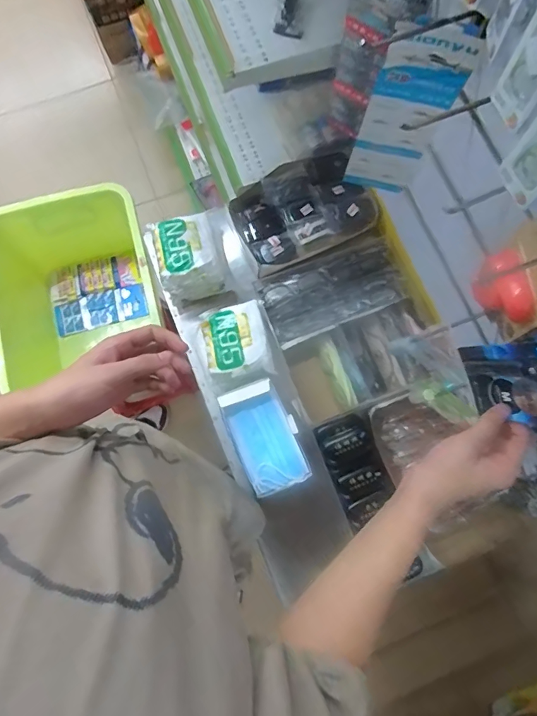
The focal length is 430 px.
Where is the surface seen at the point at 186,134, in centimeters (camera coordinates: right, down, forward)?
(-29.2, -79.0, 153.1)

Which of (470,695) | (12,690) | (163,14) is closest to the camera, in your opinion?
(12,690)

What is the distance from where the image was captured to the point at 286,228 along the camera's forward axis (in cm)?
84.5

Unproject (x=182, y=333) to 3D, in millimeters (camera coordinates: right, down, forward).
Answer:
(-165, -47, 830)

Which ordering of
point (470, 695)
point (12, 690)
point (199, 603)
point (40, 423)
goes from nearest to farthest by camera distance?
point (12, 690) → point (199, 603) → point (40, 423) → point (470, 695)

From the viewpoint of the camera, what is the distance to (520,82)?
46.8cm

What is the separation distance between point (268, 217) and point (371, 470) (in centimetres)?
50.9

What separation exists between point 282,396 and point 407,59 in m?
0.534

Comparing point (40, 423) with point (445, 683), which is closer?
point (40, 423)

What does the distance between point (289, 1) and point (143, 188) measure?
1533 millimetres

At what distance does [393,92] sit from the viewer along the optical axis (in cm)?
52.6

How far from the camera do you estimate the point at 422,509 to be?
43.4 cm

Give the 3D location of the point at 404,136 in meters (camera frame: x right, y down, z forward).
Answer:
(0.192, -0.312, 0.609)

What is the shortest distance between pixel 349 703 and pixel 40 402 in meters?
0.385

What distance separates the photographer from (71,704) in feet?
0.658

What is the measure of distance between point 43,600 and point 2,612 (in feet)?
0.069

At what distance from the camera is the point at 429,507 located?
1.418 feet

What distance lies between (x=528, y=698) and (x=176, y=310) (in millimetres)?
1491

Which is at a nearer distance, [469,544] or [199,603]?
[199,603]

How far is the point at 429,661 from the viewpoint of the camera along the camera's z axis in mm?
1324

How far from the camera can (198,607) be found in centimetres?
33.0

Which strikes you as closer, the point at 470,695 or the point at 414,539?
the point at 414,539

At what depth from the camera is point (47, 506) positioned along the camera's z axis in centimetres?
31.2
